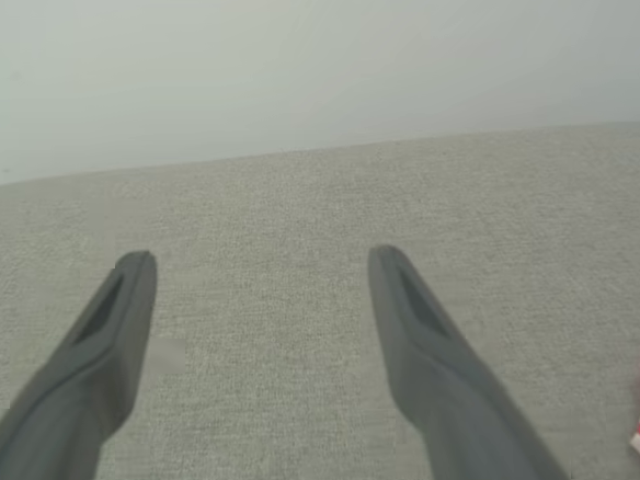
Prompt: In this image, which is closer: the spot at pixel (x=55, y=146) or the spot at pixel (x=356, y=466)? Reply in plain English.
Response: Comparing the spot at pixel (x=55, y=146) with the spot at pixel (x=356, y=466), the nearer to the camera is the spot at pixel (x=356, y=466).

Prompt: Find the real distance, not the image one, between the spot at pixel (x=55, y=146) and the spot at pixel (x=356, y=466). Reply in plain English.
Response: The real-world distance between the spot at pixel (x=55, y=146) and the spot at pixel (x=356, y=466) is approximately 22.5 inches.

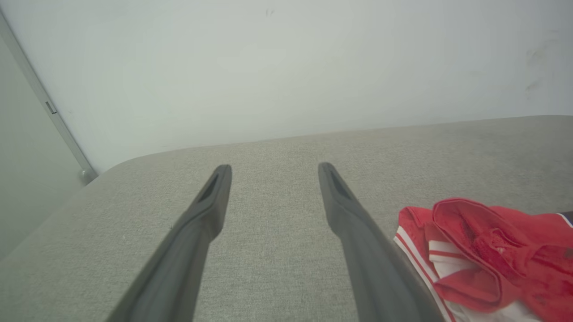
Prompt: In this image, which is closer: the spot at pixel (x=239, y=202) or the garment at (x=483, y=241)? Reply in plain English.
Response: Comparing the spot at pixel (x=239, y=202) with the garment at (x=483, y=241), the nearer to the camera is the garment at (x=483, y=241).

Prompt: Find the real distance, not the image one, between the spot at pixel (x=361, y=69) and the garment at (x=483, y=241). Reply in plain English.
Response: The real-world distance between the spot at pixel (x=361, y=69) and the garment at (x=483, y=241) is approximately 20.0 inches.

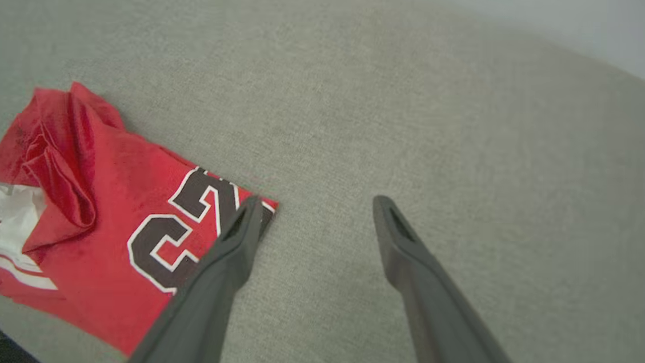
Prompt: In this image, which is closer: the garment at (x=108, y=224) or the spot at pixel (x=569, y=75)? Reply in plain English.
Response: Comparing the garment at (x=108, y=224) with the spot at pixel (x=569, y=75), the nearer to the camera is the garment at (x=108, y=224).

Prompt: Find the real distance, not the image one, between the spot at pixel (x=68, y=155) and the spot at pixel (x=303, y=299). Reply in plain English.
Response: The real-world distance between the spot at pixel (x=68, y=155) and the spot at pixel (x=303, y=299) is approximately 8.2 inches.

